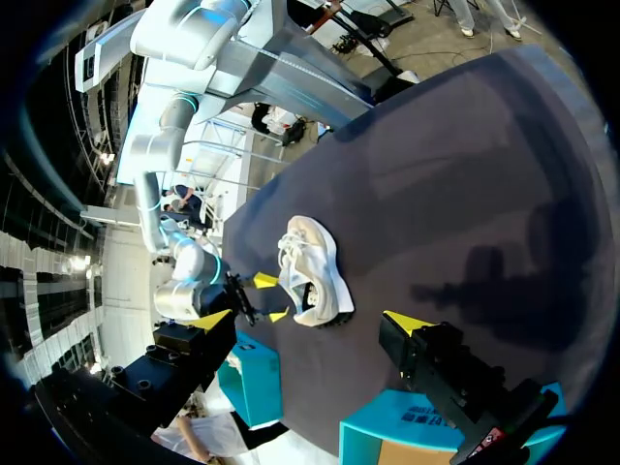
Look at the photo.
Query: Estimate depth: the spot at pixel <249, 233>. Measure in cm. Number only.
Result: 89.4
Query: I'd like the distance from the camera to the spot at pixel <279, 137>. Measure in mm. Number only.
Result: 2473
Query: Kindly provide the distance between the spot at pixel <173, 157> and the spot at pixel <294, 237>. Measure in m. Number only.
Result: 0.444
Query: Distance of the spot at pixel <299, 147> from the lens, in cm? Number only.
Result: 209.3
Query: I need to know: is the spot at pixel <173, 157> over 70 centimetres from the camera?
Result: nope
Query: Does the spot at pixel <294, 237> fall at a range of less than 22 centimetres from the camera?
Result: nope
